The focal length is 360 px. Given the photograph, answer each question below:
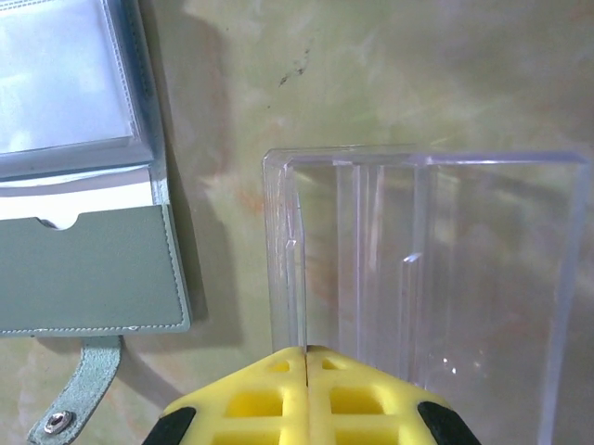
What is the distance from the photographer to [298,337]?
16.0 centimetres

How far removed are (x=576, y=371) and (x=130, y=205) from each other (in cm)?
19.7

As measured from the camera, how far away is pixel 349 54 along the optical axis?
0.436 feet

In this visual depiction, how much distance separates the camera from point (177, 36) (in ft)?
0.460

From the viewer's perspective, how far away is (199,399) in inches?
2.59

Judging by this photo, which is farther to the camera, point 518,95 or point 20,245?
point 20,245

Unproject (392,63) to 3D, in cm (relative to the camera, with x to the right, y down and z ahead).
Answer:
(3.4, -5.8, 13.1)

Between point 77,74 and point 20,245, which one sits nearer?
point 77,74

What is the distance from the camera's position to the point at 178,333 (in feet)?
0.558

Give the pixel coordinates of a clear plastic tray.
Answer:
[445,269]

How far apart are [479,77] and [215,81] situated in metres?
0.098

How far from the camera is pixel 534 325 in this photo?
0.145 m

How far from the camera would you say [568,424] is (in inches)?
5.98

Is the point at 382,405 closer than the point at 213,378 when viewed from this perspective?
Yes

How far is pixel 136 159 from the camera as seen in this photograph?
14.5 cm

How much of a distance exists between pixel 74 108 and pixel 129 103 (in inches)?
0.94

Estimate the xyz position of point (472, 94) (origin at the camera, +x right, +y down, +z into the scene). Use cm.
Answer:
(6.3, -4.7, 13.0)

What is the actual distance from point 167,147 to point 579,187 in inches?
6.33
